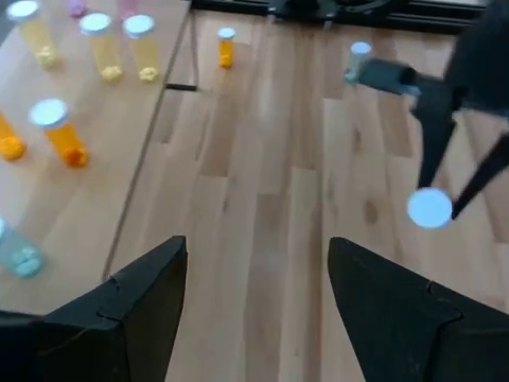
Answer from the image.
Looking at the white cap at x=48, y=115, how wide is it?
Roughly 1.1 inches.

